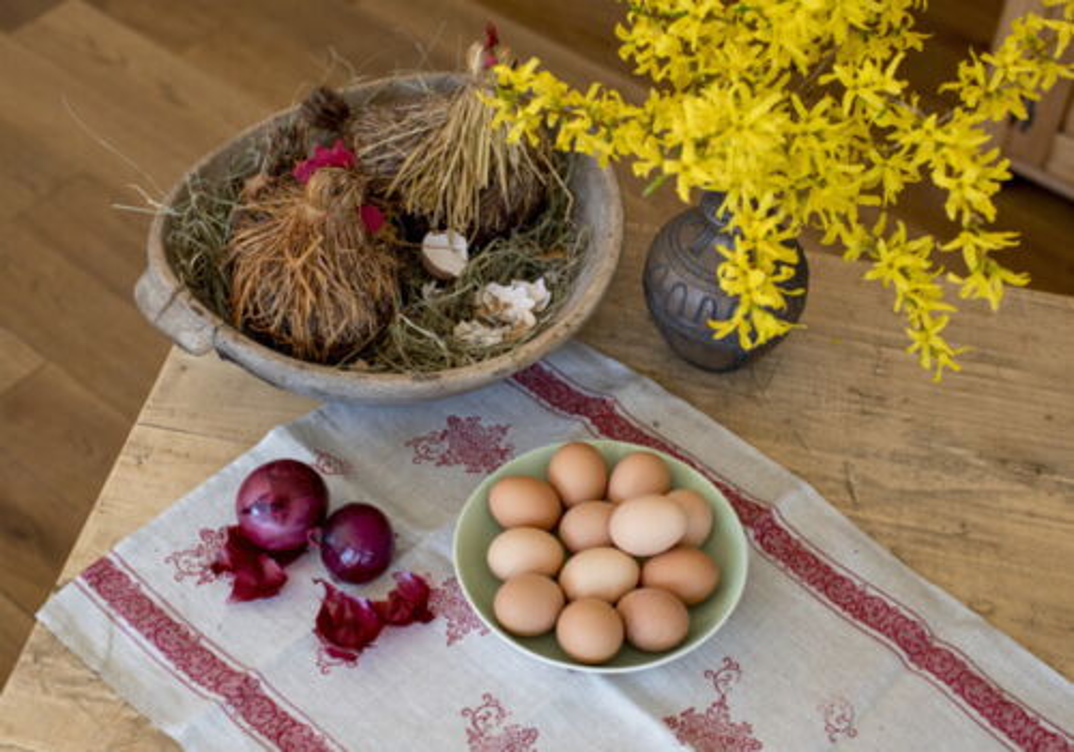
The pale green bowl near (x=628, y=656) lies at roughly 4.4 ft from the camera.
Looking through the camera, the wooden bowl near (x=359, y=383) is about 4.6 ft away.
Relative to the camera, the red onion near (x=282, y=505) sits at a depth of 4.6 ft.
